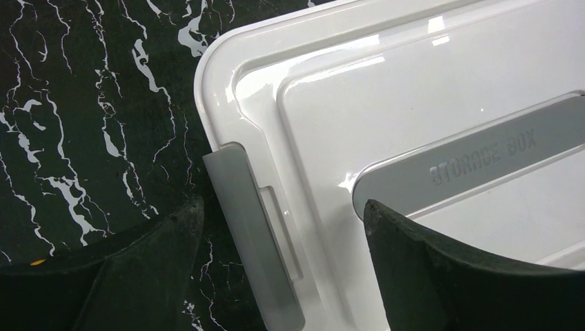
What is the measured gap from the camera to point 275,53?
14.9 centimetres

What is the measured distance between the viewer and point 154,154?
0.955 feet

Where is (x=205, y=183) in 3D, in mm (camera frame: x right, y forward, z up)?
(-82, 300, -15)

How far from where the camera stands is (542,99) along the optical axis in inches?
6.98

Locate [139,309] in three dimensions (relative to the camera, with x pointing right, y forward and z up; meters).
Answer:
(-0.043, 0.086, -0.041)

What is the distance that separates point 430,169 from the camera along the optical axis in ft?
0.540

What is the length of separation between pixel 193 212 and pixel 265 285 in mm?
48

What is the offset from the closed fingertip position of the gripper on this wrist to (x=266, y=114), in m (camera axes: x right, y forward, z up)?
(-0.008, 0.001, 0.045)

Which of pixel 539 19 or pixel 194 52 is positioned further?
pixel 194 52

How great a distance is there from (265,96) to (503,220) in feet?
0.511

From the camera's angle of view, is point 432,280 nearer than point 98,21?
Yes

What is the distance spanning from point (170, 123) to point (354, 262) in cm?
22.2

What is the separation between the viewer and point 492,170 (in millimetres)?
171

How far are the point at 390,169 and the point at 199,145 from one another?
0.199 m

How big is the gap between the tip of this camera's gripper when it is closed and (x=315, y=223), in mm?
22

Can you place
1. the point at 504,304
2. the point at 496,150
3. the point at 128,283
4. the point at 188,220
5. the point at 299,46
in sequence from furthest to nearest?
the point at 496,150 → the point at 299,46 → the point at 188,220 → the point at 128,283 → the point at 504,304

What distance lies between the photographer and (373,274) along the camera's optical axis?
16.5 centimetres

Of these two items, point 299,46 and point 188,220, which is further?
point 299,46

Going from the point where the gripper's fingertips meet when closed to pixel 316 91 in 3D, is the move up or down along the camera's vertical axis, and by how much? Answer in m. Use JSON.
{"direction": "up", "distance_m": 0.058}

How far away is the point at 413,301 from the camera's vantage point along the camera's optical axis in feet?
0.302

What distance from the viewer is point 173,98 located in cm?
29.2

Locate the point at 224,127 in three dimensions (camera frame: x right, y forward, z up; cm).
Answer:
(-2.9, 13.9, 1.9)

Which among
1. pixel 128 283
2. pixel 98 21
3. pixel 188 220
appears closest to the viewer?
pixel 128 283

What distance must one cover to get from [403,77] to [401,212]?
0.244 ft

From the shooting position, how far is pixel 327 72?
157mm

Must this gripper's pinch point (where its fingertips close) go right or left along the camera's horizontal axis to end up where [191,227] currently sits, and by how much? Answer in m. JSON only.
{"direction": "left", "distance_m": 0.041}
